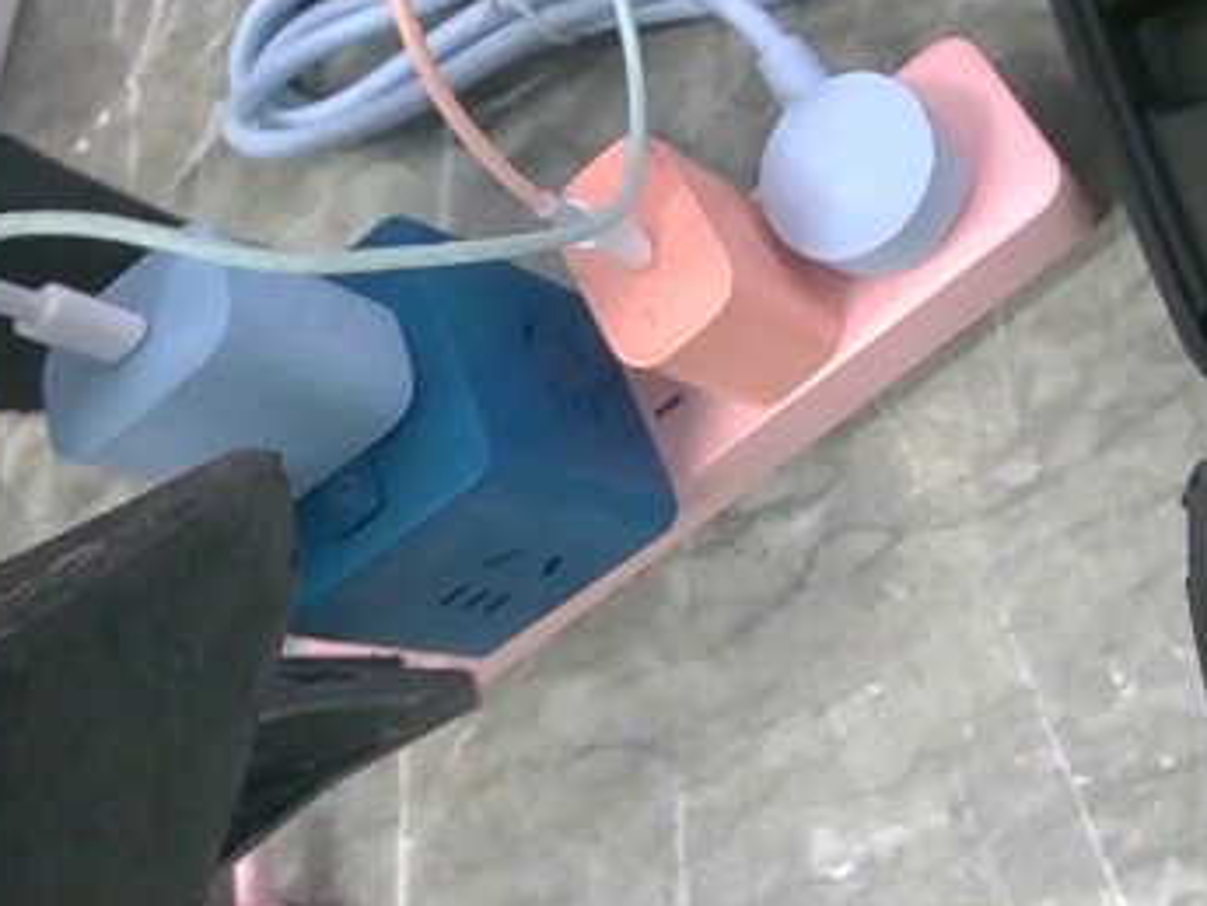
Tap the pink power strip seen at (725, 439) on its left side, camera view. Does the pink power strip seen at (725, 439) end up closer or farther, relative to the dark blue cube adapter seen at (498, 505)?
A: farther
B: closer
A
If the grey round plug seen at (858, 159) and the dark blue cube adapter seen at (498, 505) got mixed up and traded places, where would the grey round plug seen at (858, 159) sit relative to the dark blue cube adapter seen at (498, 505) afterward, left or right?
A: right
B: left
B
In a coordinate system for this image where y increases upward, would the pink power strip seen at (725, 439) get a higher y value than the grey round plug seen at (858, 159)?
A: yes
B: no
B
